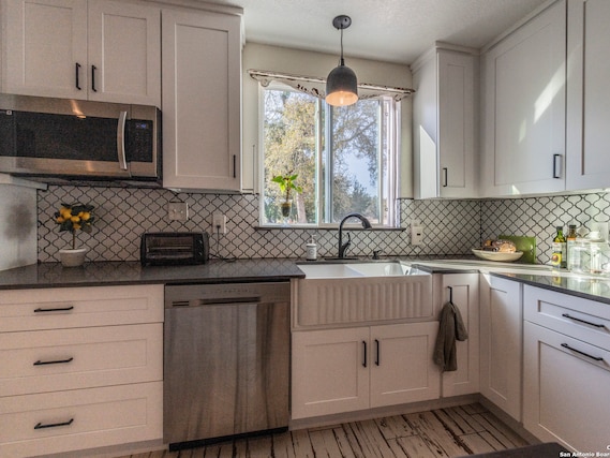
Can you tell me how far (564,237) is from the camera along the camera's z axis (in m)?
2.01

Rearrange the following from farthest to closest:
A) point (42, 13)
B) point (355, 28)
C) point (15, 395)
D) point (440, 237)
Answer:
point (440, 237)
point (355, 28)
point (42, 13)
point (15, 395)

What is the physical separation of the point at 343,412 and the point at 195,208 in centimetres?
160

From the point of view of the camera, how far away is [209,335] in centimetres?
158

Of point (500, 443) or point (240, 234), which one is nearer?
point (500, 443)

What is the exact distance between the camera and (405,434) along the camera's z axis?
5.66 feet

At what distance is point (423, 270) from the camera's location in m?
1.98

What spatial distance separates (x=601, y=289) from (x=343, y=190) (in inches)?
65.0

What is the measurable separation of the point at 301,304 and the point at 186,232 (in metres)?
0.90

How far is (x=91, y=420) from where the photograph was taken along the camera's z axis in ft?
4.89

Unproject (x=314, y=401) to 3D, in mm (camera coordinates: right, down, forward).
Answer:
(54, 954, 1734)

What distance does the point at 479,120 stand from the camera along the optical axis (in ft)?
7.58

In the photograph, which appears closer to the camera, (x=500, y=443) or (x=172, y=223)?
(x=500, y=443)

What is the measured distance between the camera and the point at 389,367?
1.83 metres

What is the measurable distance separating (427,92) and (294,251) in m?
1.58

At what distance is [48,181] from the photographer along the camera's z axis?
74.8 inches

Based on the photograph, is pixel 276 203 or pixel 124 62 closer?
pixel 124 62

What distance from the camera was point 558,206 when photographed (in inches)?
81.5

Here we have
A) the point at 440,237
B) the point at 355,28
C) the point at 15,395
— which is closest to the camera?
the point at 15,395

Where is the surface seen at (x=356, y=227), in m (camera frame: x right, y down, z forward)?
(0.40, -0.01, 2.45)

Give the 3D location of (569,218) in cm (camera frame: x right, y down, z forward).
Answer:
(170, -7, 199)

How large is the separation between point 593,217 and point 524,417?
48.4 inches

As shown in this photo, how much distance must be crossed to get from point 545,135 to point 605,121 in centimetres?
32
